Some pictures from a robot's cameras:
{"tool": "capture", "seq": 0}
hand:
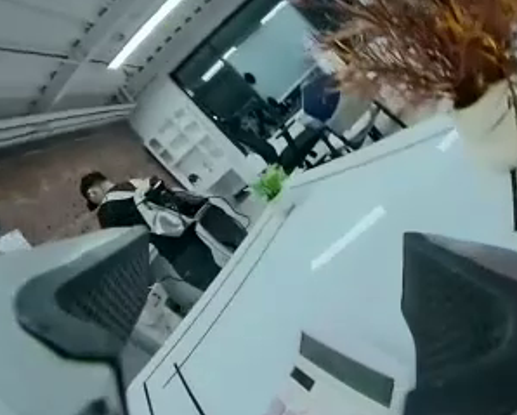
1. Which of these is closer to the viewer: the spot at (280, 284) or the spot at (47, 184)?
the spot at (280, 284)
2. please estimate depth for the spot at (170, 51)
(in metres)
3.69 m
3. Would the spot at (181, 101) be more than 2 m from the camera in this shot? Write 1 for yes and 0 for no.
1
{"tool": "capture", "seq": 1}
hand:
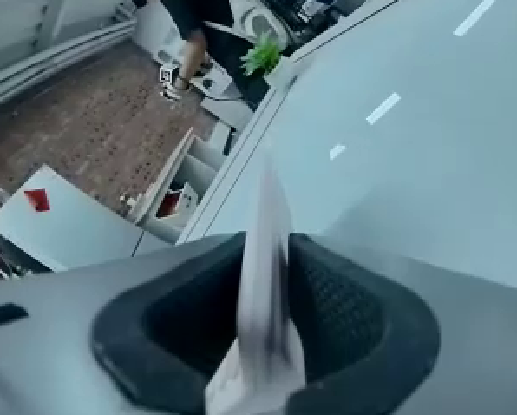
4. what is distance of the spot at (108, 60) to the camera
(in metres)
3.11 m
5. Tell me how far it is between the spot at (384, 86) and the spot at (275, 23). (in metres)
0.75 m
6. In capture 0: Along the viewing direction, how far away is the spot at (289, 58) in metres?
3.88 m
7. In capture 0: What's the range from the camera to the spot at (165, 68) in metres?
3.83 m
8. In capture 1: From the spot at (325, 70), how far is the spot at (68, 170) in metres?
2.68 m
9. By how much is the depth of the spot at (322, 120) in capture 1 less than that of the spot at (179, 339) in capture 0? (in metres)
0.22 m
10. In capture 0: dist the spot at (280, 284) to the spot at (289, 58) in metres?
4.37 m
